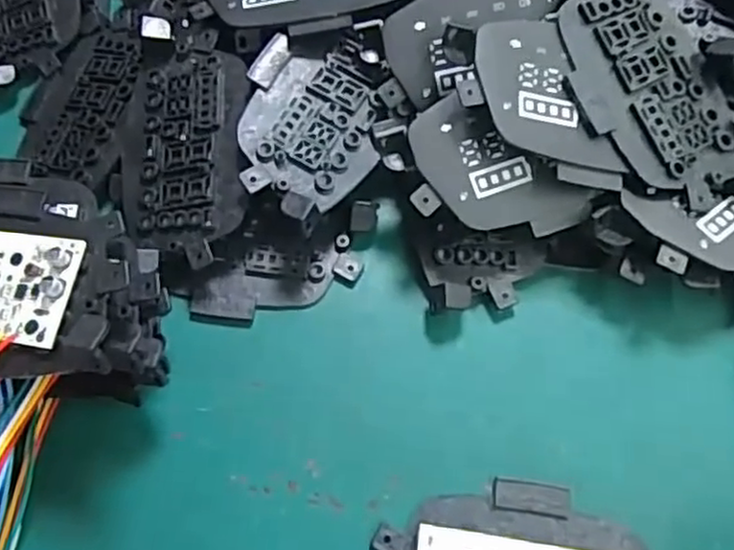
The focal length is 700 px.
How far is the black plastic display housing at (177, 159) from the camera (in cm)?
31.6
